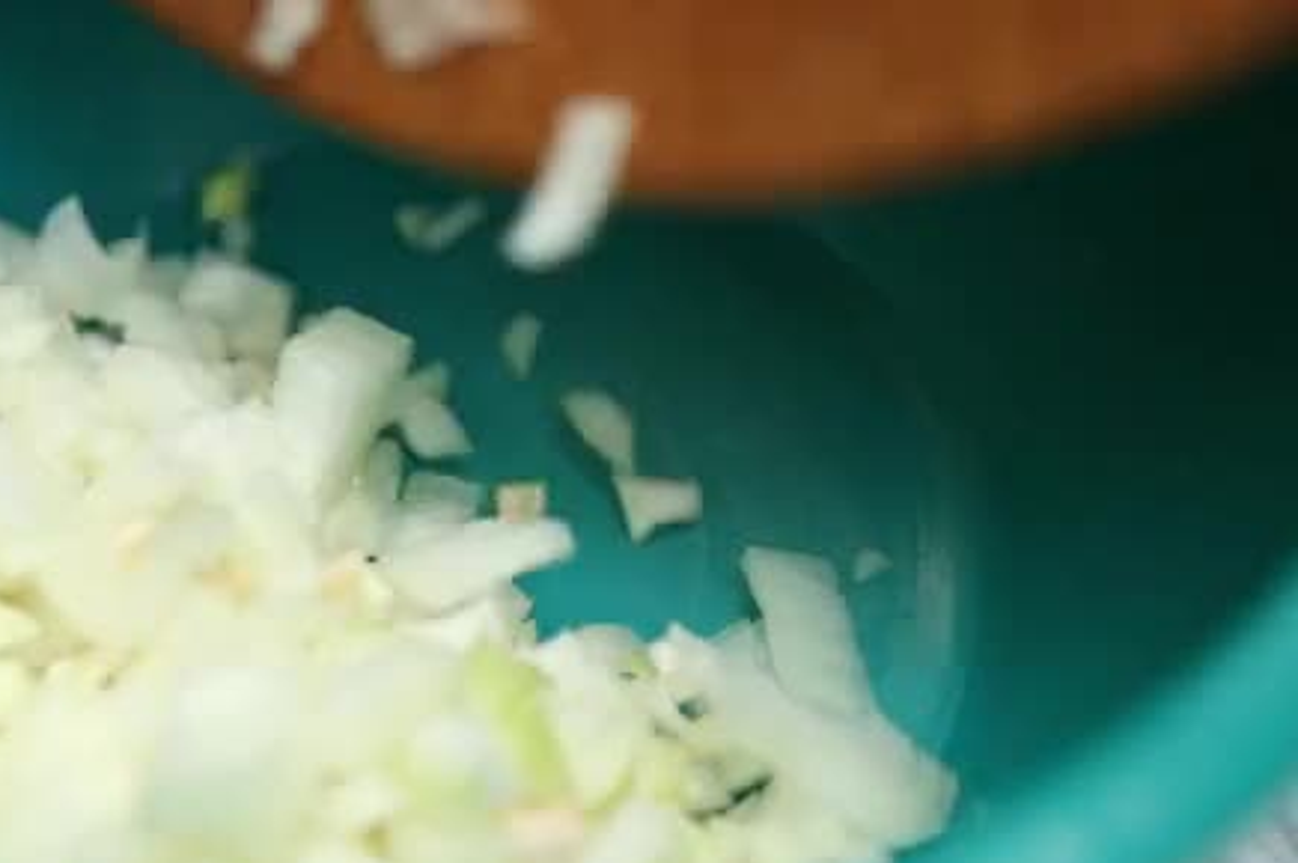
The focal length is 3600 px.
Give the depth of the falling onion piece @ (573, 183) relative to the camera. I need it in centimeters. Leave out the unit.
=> 31.2
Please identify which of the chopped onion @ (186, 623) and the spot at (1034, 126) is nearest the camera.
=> spot at (1034, 126)
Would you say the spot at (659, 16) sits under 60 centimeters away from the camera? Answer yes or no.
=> Yes.
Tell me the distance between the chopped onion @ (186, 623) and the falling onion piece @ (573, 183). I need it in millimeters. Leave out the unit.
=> 65
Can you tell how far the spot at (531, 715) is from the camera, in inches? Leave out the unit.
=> 13.5
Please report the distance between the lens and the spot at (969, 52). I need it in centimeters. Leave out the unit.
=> 29.9
